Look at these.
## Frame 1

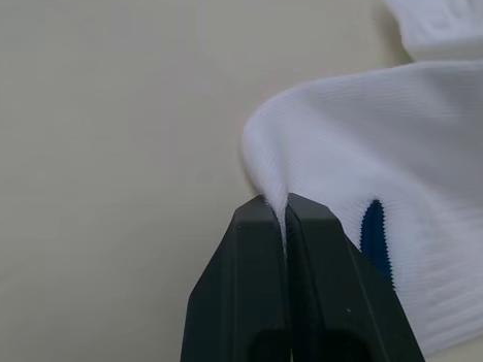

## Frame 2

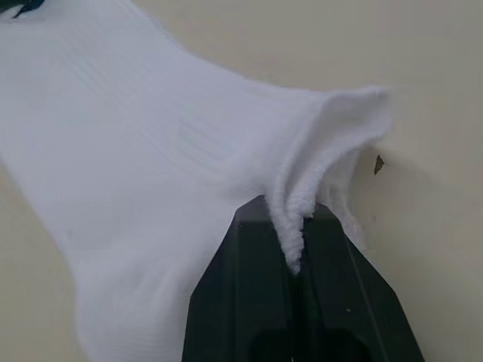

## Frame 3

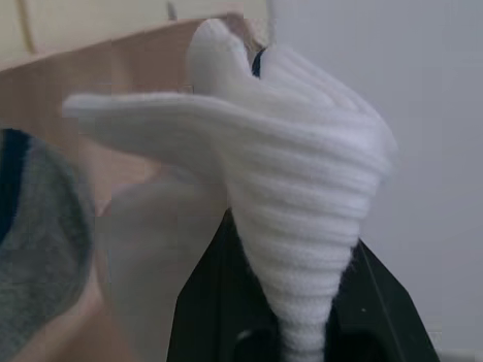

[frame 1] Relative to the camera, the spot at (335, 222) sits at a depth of 3 inches.
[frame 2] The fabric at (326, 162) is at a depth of 4 inches.
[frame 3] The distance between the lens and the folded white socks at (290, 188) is 2 inches.
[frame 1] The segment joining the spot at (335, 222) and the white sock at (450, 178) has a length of 2 inches.
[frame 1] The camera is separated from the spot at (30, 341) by 3 inches.
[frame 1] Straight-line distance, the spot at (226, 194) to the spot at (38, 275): 2 inches.
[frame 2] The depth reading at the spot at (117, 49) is 6 inches.
